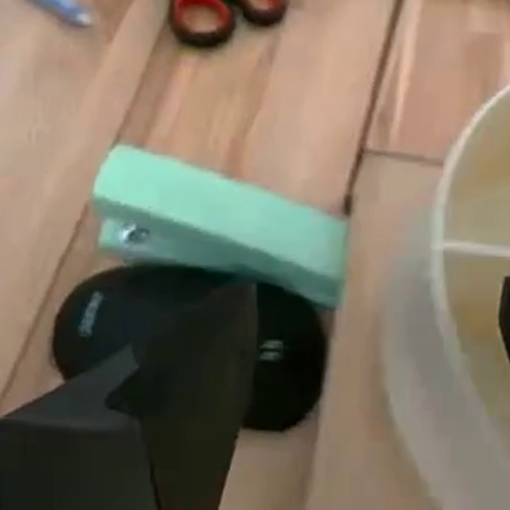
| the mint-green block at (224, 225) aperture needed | 39 mm |
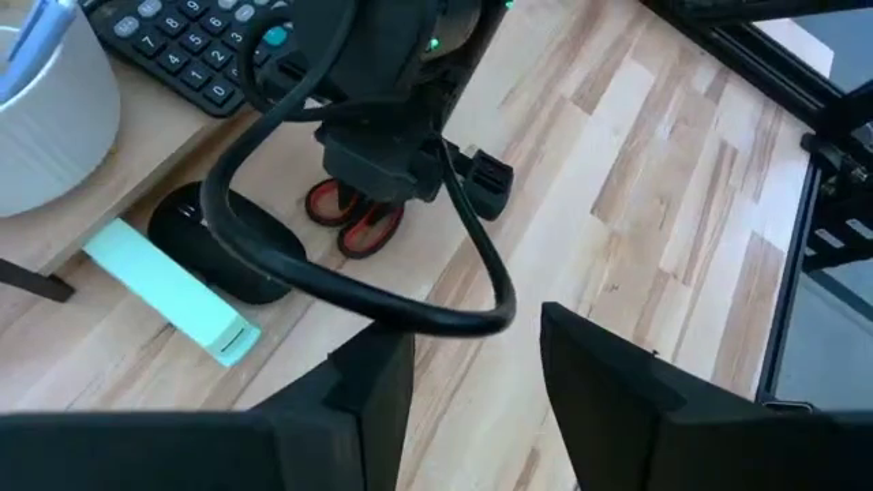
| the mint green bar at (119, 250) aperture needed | 30 mm |
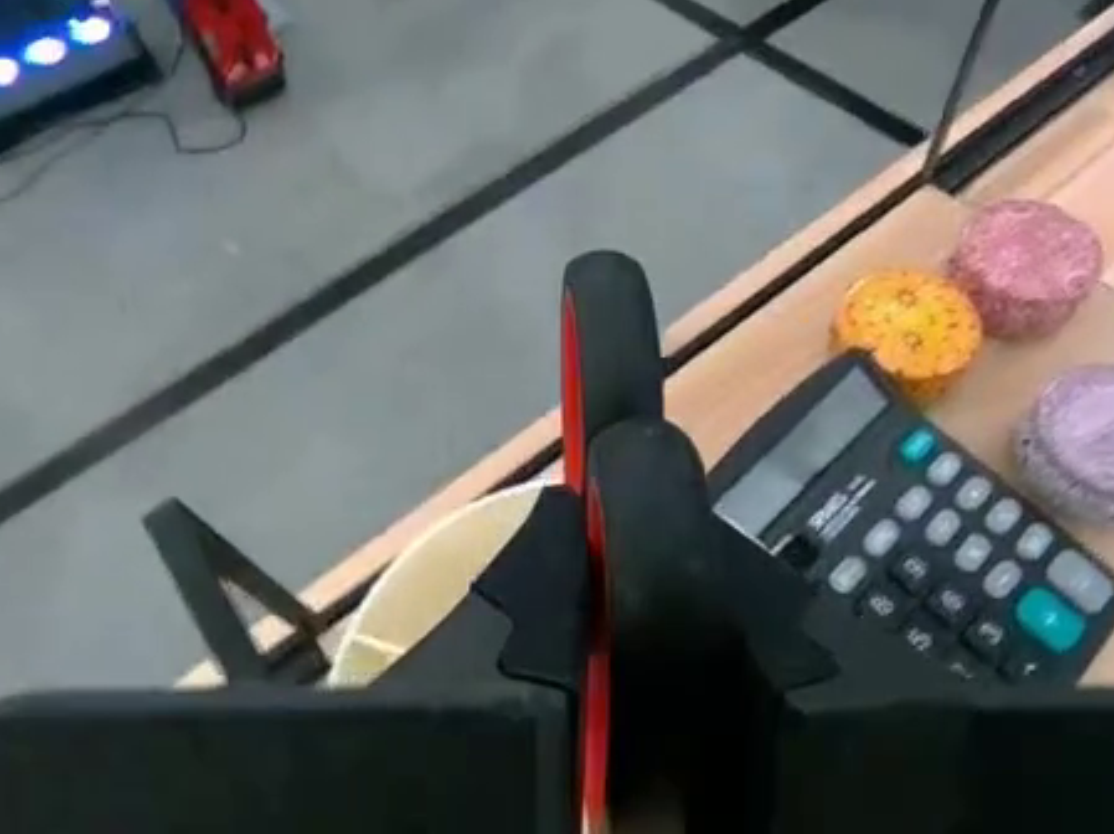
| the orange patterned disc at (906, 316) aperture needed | 65 mm |
